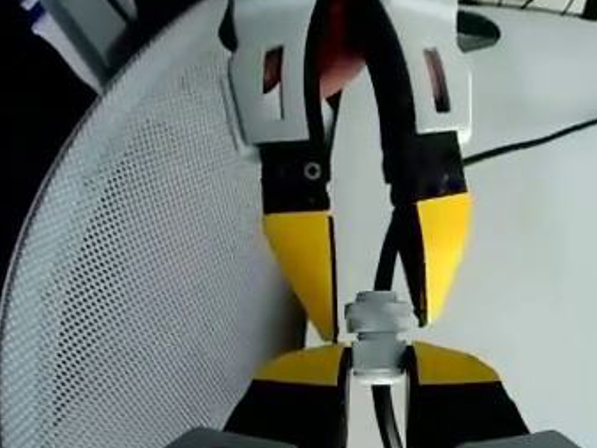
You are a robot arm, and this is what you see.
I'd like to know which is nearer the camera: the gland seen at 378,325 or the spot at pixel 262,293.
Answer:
the gland seen at 378,325
